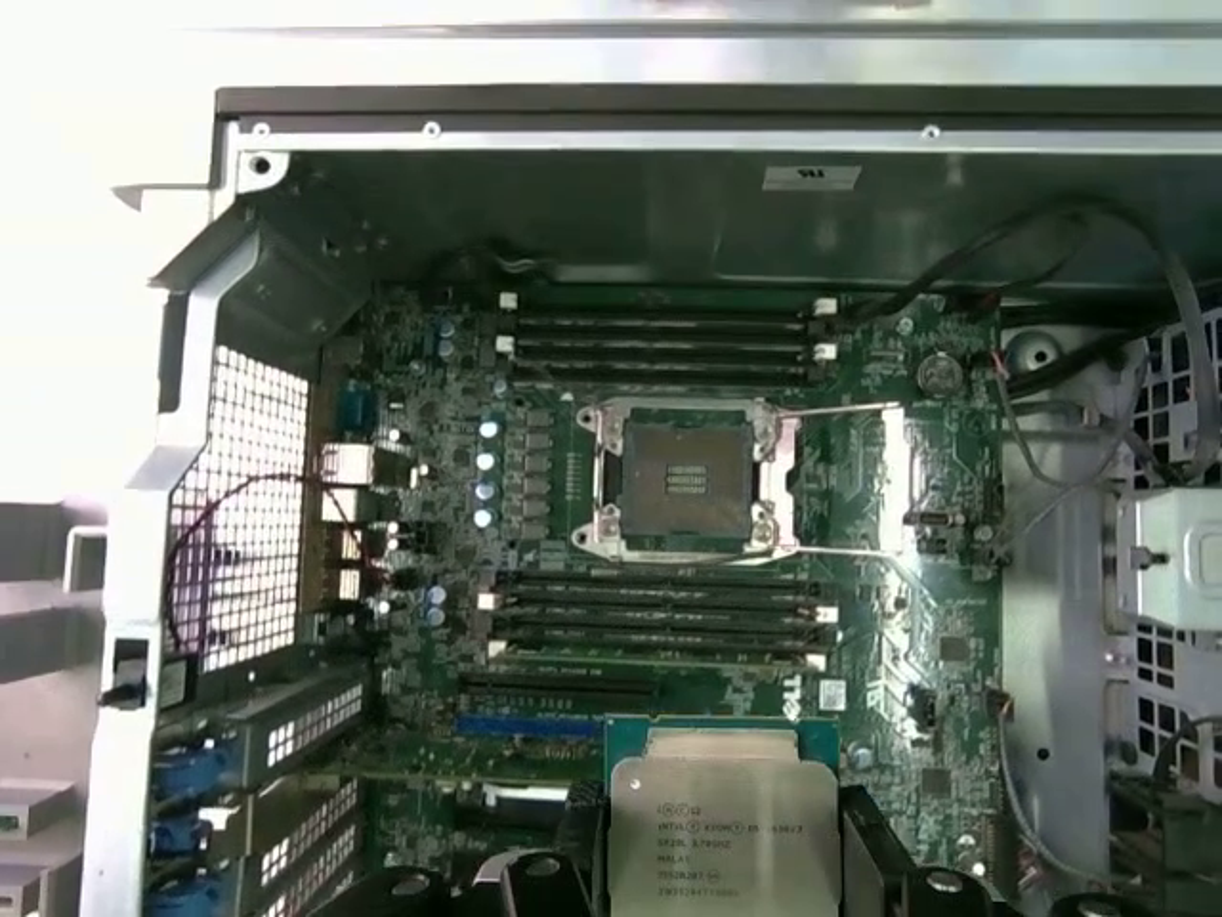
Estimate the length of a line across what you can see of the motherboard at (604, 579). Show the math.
Actual size ≈ 27.5 cm
Endpoints: (385, 581), (996, 578)
Size in the image = √((996 - 385)² + (581 - 578)²) = 611 px
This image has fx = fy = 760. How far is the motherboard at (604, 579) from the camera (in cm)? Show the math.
Distance from the camera = focal length × actual size / size in the image = 760 × 27.5 / 611 = 34.2 cm
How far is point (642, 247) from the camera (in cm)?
30.8
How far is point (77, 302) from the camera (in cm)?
39.2
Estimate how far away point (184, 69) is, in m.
0.216
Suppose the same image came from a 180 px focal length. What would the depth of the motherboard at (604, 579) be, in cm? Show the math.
Distance from the camera = focal length × actual size / size in the image = 180 × 27.5 / 611 = 8.1 cm
